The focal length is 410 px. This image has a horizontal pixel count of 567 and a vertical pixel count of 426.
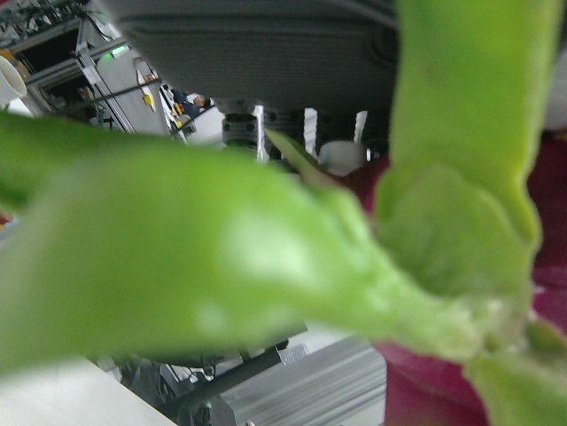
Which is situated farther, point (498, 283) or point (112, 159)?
point (498, 283)

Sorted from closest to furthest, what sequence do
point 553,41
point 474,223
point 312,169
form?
point 553,41 → point 474,223 → point 312,169

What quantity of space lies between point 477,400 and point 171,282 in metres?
0.10

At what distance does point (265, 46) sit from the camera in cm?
8.3

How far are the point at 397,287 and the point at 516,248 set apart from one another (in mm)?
27

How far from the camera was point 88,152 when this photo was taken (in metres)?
0.07

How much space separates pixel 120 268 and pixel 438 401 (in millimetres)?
105

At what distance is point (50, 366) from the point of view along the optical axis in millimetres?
67

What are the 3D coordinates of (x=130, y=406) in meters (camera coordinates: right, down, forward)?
(-0.268, 0.340, 0.712)

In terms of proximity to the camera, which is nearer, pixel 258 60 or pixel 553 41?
pixel 553 41

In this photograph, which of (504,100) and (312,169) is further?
(312,169)

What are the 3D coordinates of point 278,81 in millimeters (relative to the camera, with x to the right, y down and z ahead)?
(-1, -30, 95)

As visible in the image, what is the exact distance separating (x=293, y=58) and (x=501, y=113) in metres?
0.04

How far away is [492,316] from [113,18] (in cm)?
10.0

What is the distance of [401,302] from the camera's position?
8.5cm

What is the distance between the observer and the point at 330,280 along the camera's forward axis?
0.08 meters

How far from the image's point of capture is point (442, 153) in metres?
0.09

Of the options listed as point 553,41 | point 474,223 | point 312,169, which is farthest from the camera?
point 312,169

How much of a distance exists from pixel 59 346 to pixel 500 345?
91 millimetres

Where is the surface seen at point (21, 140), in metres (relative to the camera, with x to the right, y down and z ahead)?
(-0.046, -0.012, 0.071)

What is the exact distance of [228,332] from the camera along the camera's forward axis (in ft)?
0.23

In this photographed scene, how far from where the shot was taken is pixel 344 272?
8.0 cm

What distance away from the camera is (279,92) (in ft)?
0.32
